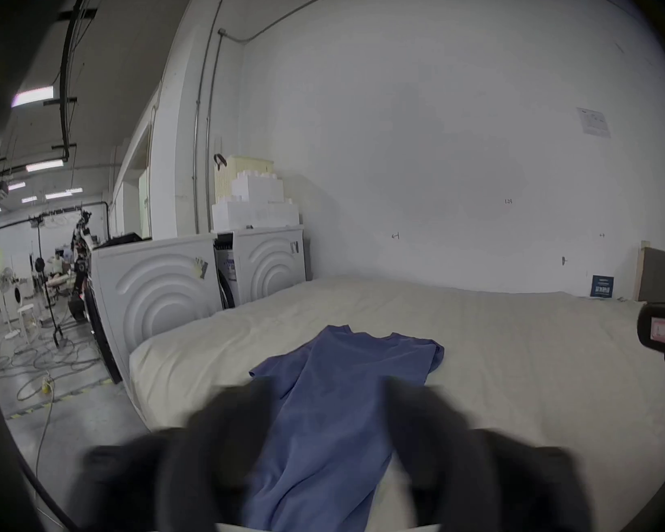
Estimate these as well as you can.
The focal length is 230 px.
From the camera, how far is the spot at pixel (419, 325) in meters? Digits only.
0.67
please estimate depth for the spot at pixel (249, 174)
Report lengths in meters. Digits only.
1.15
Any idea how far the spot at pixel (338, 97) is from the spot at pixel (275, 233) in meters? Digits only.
1.04
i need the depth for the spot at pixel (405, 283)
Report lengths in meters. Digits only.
1.20
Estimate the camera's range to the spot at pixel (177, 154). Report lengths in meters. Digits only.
1.45
